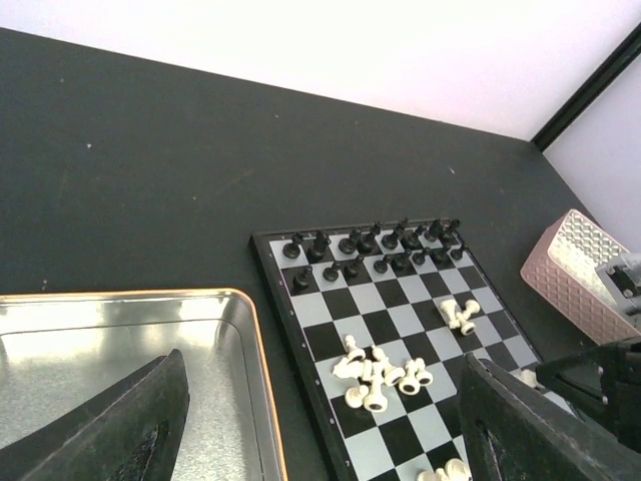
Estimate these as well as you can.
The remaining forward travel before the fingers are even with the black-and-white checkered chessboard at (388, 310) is 254mm.
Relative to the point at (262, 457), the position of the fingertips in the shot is higher.
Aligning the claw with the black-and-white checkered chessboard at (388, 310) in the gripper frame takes 62mm to the right and 159mm down.
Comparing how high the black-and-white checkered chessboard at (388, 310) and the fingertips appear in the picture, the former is higher.
